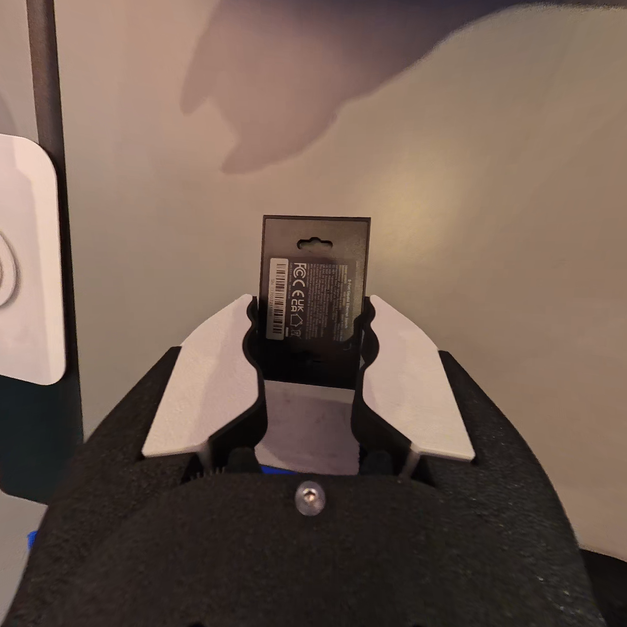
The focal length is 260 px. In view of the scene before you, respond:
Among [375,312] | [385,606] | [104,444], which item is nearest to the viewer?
[385,606]

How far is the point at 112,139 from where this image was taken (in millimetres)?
210

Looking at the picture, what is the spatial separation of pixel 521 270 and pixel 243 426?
8.66 inches

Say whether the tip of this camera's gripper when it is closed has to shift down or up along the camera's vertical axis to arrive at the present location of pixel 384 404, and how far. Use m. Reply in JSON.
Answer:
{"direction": "down", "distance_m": 0.033}

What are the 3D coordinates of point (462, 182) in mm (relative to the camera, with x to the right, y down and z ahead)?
(105, -93, 186)

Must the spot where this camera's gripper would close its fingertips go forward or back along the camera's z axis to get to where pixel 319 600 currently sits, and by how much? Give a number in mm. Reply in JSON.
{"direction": "back", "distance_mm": 106}

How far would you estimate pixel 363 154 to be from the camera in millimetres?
190

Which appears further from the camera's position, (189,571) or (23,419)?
(23,419)

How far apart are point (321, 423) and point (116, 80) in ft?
1.059

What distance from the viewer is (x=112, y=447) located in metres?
0.060

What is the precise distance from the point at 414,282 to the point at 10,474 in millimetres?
491

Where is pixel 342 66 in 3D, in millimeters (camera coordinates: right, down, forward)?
(20, -169, 180)

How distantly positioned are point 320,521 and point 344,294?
0.303 ft

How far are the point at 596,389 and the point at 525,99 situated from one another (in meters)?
0.217

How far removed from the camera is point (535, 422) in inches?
8.48

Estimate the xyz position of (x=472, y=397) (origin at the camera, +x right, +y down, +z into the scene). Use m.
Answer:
(0.045, 0.024, 0.075)

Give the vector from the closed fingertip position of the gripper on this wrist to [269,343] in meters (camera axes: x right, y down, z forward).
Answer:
(-0.021, 0.023, -0.012)

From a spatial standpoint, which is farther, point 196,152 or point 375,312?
point 196,152

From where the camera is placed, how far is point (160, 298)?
0.770 feet

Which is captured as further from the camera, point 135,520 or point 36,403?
point 36,403

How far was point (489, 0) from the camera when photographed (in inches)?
6.41

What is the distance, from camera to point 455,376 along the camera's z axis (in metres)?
0.082

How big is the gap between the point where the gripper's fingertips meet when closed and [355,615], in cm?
11.9

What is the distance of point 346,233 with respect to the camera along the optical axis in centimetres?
12.4

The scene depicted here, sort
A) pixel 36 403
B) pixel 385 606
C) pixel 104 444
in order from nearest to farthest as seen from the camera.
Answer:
pixel 385 606 < pixel 104 444 < pixel 36 403

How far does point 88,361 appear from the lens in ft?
0.850

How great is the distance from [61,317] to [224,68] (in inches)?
10.08
